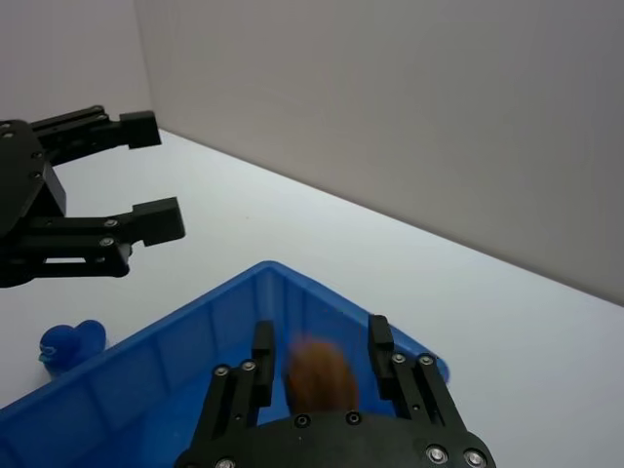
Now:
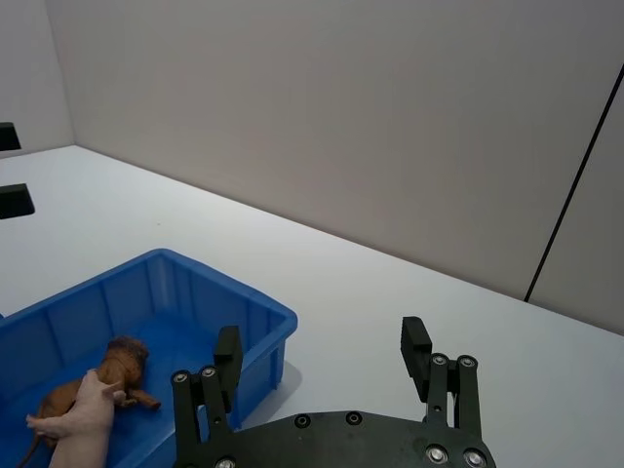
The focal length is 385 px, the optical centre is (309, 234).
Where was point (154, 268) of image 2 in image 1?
[262, 284]
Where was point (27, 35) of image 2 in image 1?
[113, 14]
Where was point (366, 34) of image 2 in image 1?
out of view
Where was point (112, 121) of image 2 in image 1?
[194, 102]
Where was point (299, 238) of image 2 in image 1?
[405, 240]
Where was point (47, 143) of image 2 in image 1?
hidden
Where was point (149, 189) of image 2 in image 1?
[234, 177]
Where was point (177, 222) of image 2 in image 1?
[268, 217]
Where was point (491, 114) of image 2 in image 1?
out of view
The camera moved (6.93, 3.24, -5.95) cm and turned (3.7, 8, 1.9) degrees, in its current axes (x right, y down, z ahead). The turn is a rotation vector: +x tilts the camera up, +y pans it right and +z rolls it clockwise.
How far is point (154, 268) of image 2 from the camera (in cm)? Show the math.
Match in image 1: (262, 284)
Lens distortion: small
Without the rotation = (262, 284) rotated by (-3.7, -8, -1.9) degrees = (207, 314)
Shift in x = 207 − 154 = 53 px
Pixels from centre = 207 − 309 = -102 px
Depth = (focal length × move right − pixels from centre × move ahead) / shift = (385 × 6.93 − (-102) × (-5.95)) / 53 = (2668.05 − 606.9) / 53 = 2061.15 / 53 = 38.9 cm
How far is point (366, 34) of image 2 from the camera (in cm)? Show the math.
Match in image 1: out of view, so can't triangulate
Estimated depth ≈ 46.0 cm
